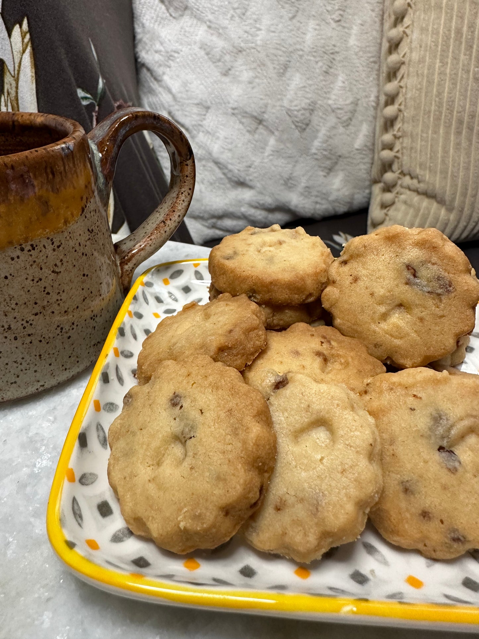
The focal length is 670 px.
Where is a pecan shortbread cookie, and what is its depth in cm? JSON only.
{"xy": [190, 455], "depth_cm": 20.0}
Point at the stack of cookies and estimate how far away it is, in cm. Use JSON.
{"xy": [272, 271], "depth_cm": 25.4}
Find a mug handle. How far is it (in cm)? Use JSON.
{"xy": [170, 201], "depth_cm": 29.2}
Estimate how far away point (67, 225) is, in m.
0.228
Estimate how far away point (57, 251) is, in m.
0.227
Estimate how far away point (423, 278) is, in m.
0.243
